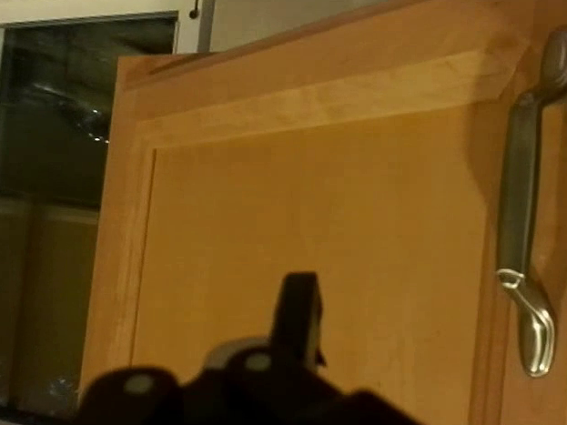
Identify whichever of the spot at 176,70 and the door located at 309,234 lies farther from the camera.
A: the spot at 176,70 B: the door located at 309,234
A: the spot at 176,70
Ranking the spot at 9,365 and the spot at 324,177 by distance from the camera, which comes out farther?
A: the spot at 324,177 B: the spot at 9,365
B: the spot at 9,365
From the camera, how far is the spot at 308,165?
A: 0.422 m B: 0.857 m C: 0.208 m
A: 0.422 m
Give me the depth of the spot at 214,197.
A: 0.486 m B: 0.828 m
A: 0.486 m
